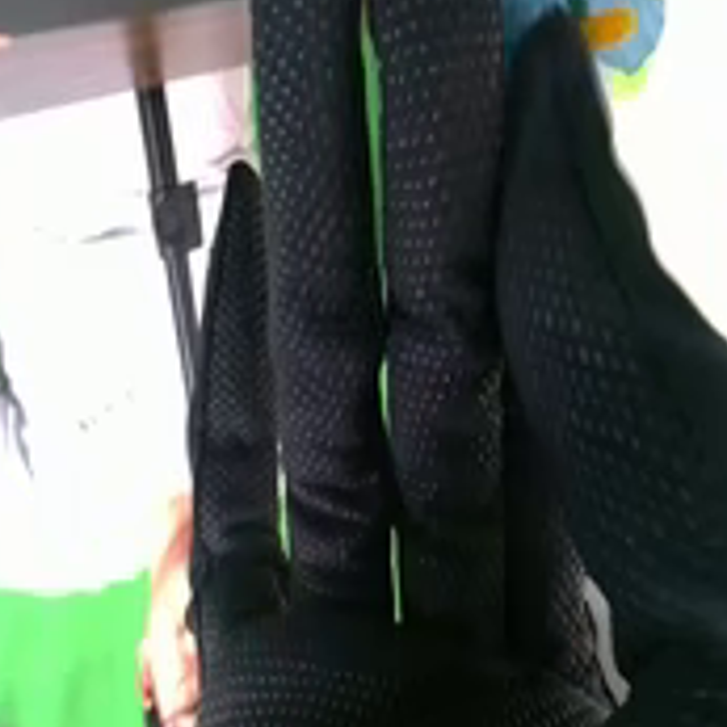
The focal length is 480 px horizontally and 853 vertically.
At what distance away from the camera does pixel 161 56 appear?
0.294 metres

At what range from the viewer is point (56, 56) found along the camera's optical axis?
9.53 inches

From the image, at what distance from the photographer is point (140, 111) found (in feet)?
1.190

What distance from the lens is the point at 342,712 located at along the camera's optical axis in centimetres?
7.7

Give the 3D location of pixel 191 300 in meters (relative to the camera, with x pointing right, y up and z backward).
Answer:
(-0.138, 0.028, -0.384)

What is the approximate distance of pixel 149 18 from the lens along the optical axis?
0.225 metres

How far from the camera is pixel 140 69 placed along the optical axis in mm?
307

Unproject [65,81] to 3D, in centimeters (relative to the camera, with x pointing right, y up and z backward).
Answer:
(-17.7, 9.4, -28.8)

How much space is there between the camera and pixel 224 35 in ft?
0.940

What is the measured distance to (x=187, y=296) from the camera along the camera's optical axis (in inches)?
15.02
